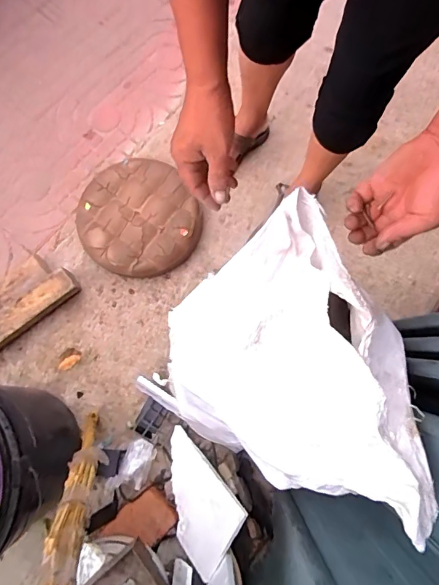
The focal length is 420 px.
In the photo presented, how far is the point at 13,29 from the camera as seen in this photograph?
1.398 metres

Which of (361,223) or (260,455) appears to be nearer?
(361,223)

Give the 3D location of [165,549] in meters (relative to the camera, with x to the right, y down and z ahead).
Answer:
(-0.120, 0.579, 1.016)

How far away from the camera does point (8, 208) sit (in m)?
1.266

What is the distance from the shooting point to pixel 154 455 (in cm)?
107.7

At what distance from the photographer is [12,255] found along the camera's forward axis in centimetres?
123.3

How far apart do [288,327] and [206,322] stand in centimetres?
12.3

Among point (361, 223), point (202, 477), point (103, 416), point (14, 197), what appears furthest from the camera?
point (14, 197)

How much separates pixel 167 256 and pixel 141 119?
0.490 meters

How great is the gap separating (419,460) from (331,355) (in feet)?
0.512

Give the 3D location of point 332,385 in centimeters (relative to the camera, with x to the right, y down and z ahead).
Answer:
(14.1, 11.4, 53.1)

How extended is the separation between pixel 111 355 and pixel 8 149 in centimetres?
71.8

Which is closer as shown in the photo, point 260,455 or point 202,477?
point 260,455

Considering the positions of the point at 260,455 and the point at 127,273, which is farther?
the point at 127,273

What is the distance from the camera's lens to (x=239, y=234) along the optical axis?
1185 mm

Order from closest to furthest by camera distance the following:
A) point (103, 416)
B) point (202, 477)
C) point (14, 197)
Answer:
point (202, 477) → point (103, 416) → point (14, 197)

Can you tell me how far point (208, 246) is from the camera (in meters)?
1.173

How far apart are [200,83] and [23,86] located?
46.49 inches

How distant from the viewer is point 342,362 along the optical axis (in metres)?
0.520

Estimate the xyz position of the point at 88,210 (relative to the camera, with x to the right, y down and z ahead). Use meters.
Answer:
(-0.347, -0.221, 1.139)

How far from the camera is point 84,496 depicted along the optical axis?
70.6 centimetres

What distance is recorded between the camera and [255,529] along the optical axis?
94.8 centimetres

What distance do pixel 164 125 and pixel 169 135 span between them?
0.062 meters
